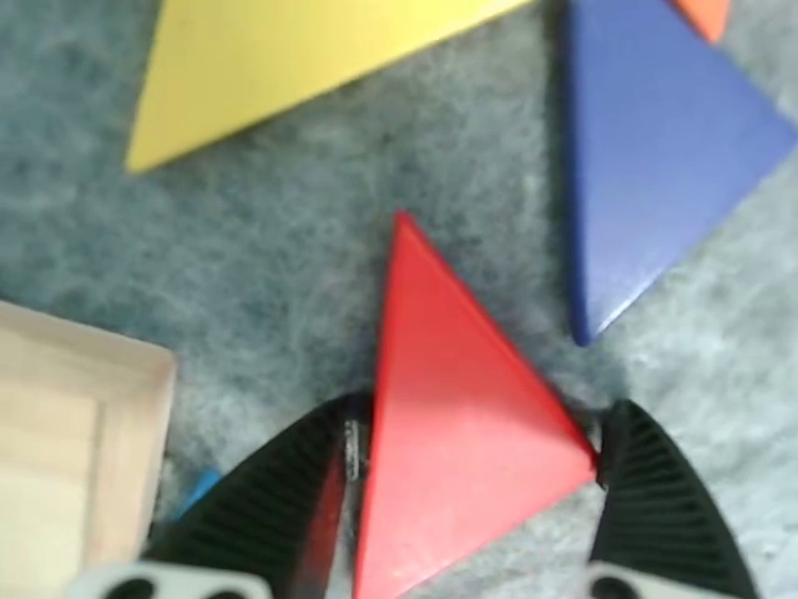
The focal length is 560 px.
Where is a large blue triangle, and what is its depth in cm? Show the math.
Location: (655, 139)
Endpoints: (565, 173), (774, 168)
Size in pixels = √((774 - 565)² + (173 - 168)²) = 209 px
True size ≈ 3.2 cm
Depth = focal length × true size / size in pixels = 560 × 3.2 / 209 = 8.6 cm
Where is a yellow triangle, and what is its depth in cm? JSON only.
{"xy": [301, 56], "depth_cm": 8.4}
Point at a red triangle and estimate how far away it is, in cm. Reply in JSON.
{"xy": [455, 426], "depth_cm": 10.6}
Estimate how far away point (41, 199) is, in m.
0.10
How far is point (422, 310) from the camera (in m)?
0.10
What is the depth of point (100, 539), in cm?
12.3
